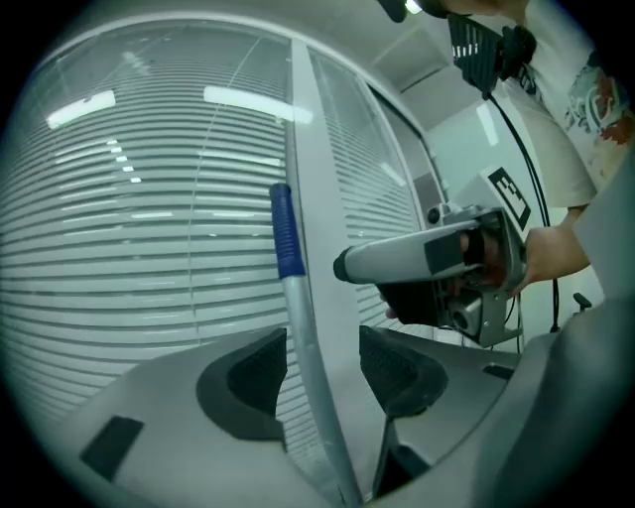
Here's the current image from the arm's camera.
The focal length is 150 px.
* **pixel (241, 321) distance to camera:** 17.7 centimeters.
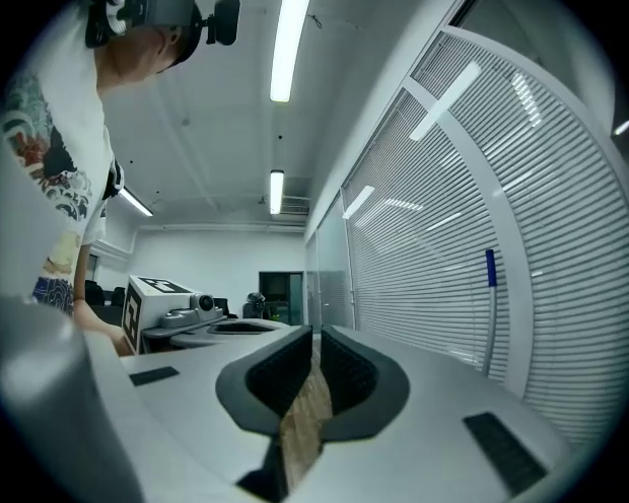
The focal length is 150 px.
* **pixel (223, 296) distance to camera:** 348.3 centimeters.
